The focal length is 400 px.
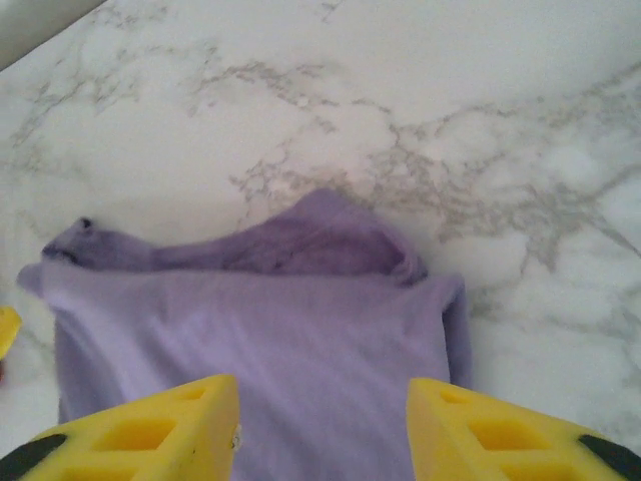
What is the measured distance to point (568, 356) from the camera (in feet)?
0.487

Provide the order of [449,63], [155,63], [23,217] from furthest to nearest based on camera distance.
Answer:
[23,217], [155,63], [449,63]

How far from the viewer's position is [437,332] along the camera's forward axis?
5.51 inches

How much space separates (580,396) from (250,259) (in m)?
0.158

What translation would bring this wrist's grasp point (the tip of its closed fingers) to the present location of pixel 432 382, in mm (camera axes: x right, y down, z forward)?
(24, -6, -8)

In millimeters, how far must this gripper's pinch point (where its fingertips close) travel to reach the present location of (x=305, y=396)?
86

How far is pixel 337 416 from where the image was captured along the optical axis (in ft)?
0.557

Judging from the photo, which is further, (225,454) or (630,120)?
(630,120)

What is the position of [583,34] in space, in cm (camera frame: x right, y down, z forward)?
(9.1, -7.3, 13.6)

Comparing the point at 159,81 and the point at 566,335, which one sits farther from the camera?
the point at 159,81

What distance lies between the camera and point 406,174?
17.0 cm

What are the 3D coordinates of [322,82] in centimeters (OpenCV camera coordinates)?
(0.1, -7.5, 18.4)

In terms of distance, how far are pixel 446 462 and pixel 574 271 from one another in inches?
4.35

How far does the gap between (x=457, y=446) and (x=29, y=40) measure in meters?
0.373

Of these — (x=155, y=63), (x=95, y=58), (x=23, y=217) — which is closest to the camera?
(x=155, y=63)

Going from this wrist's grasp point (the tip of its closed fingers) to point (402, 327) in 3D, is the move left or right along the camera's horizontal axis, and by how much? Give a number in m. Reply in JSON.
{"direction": "right", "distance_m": 0.029}

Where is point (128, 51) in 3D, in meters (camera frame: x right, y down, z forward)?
(-0.119, -0.119, 0.242)

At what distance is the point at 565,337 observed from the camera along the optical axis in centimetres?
14.8

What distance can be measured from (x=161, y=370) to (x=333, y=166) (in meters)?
0.132

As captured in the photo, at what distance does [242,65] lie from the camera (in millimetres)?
203

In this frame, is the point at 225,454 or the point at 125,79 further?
the point at 125,79

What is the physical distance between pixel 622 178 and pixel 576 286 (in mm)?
40

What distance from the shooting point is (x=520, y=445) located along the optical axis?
0.228 feet

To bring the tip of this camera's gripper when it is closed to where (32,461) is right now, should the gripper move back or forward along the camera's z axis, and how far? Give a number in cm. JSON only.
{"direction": "back", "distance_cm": 3.7}

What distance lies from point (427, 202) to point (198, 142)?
5.25 inches

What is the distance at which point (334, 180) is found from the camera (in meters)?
0.187

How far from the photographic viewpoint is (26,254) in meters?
0.324
